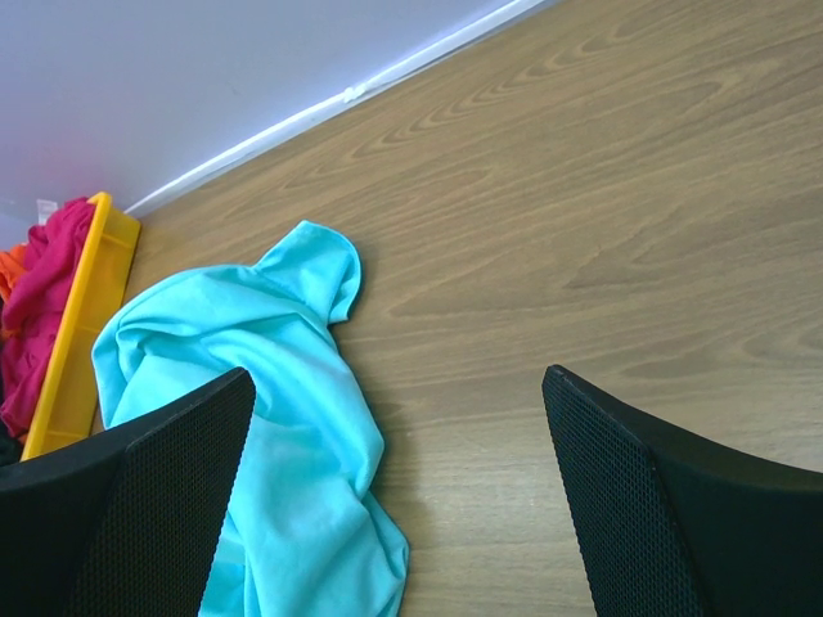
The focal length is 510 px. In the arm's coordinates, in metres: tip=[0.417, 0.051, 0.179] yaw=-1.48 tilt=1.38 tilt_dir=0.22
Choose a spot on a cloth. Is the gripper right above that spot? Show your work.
Cloth: at (310, 546)
Where the gripper would land: (572, 460)
Gap right in the picture ≈ -0.132 m
Gap up in the picture ≈ -0.040 m
Picture right, in the arm's axes = (cos(yaw), sin(yaw)) = (cos(-1.48), sin(-1.48)) = (0.091, -0.996)
Picture up, in the arm's axes = (-sin(yaw), cos(yaw)) = (0.996, 0.091)
Move = gap right × picture right + gap up × picture up = -0.132 × (0.091, -0.996) + (-0.040) × (0.996, 0.091) = (-0.052, 0.128) m
New position = tip + move = (0.417, 0.051) + (-0.052, 0.128) = (0.365, 0.179) m
Distance to move = √((-0.052)² + 0.128²) = 0.138 m
Lined up (within 0.02 m)? 0.138 ≥ 0.02, so no
